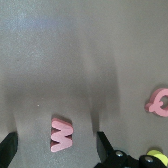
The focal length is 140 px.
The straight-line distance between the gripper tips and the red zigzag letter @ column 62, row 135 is 2cm.
